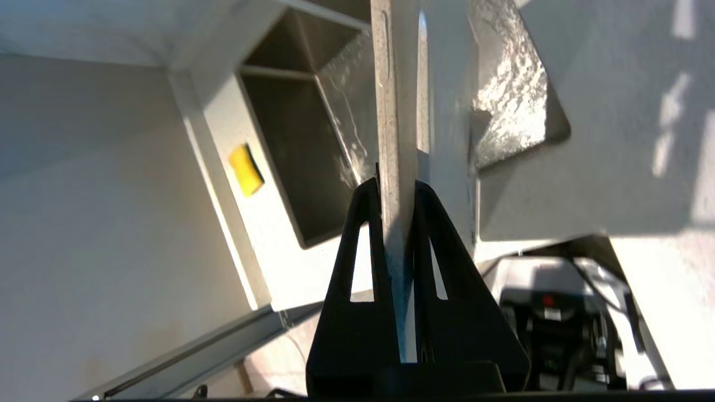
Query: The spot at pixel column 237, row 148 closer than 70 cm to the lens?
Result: no
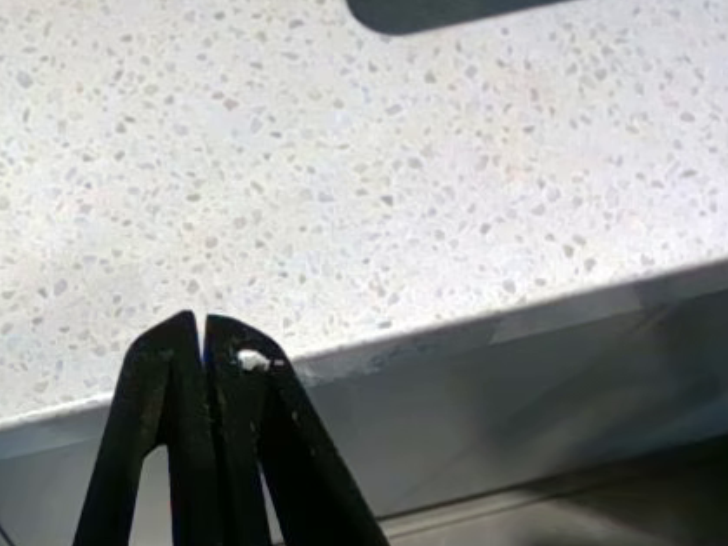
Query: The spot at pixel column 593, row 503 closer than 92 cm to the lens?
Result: no
